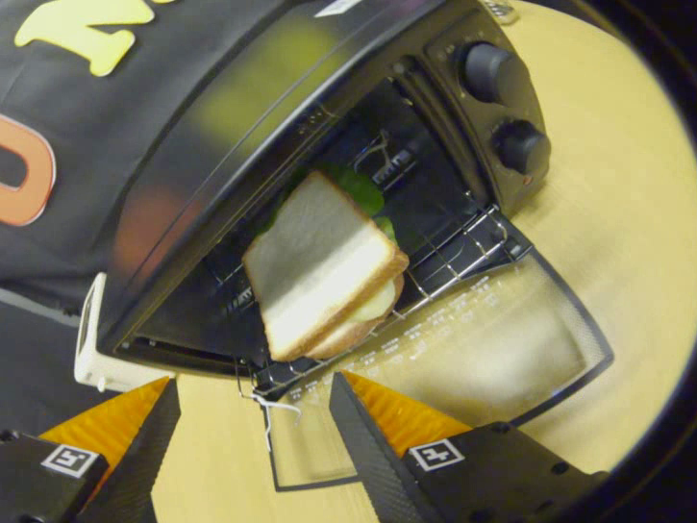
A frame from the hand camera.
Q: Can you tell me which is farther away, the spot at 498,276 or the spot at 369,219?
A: spot at 498,276
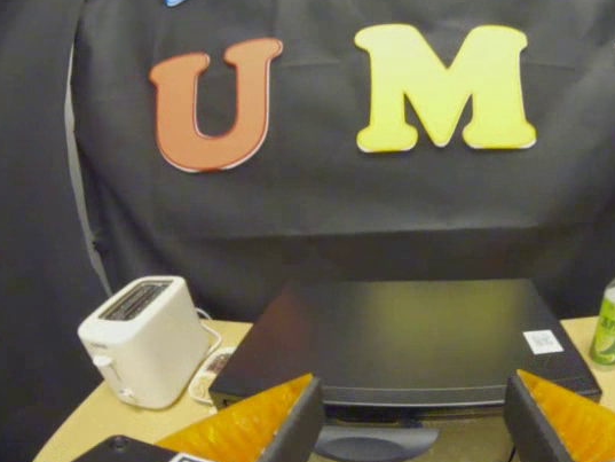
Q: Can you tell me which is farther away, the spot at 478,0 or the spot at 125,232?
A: spot at 125,232
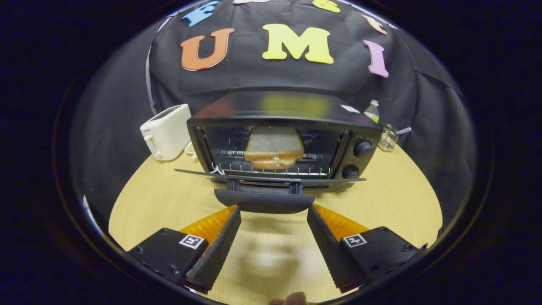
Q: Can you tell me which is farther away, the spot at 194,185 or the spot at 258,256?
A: spot at 194,185
